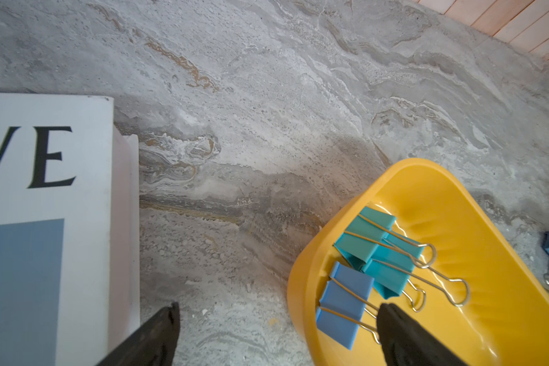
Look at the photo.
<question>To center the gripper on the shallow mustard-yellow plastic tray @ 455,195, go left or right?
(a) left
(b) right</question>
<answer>(b)</answer>
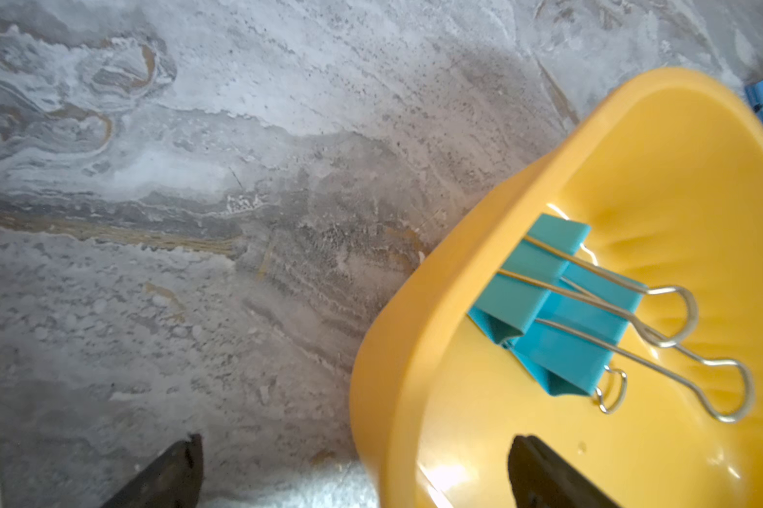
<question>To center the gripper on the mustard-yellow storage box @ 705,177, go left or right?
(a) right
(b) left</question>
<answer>(a)</answer>
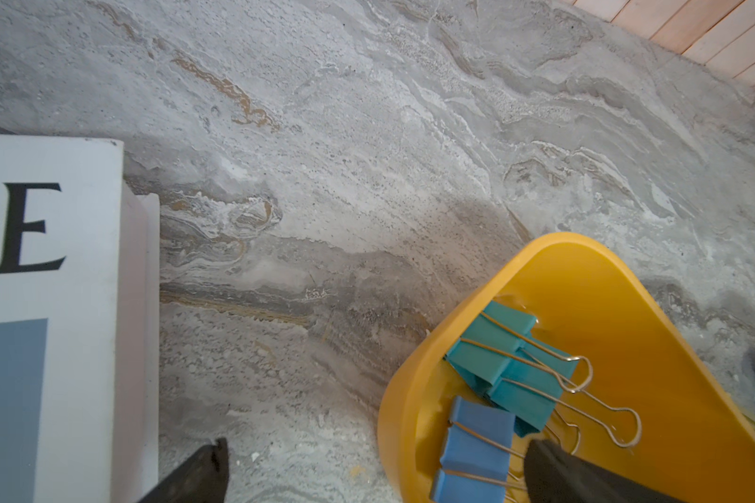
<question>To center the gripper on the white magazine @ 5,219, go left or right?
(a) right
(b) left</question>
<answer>(b)</answer>
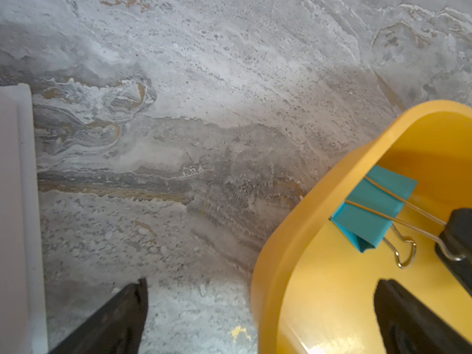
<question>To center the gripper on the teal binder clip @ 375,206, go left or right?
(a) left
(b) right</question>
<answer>(b)</answer>
